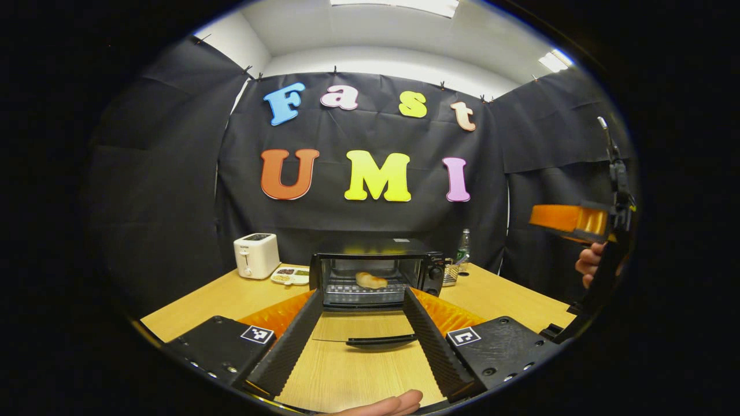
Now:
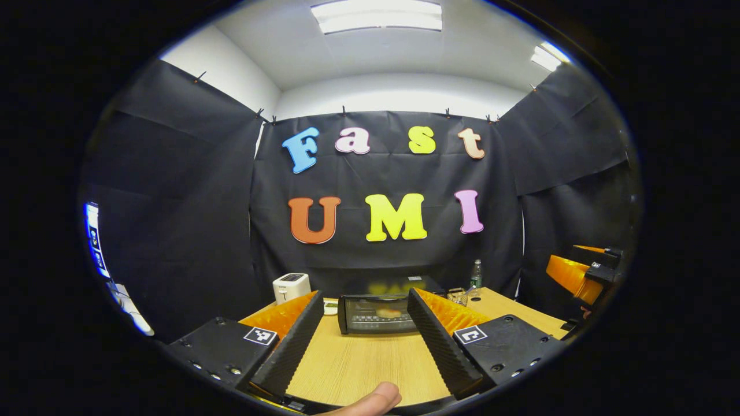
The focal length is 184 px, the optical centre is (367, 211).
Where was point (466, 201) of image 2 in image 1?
[454, 169]
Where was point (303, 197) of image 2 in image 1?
[279, 149]
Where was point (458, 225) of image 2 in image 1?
[444, 192]
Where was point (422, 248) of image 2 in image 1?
[404, 213]
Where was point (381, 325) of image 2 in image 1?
[362, 298]
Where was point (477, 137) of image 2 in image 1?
[470, 112]
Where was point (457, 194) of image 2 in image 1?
[444, 160]
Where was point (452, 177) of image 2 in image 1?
[441, 143]
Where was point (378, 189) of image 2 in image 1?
[362, 145]
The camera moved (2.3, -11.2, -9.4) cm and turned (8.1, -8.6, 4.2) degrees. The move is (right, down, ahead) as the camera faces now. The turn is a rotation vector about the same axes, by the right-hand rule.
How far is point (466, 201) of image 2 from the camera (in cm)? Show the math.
Match in image 1: (454, 169)
Lens distortion: too large to triangulate
Depth ≈ 98.0 cm
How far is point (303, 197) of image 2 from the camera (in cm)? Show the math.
Match in image 1: (279, 149)
Lens distortion: too large to triangulate
Depth ≈ 100.7 cm
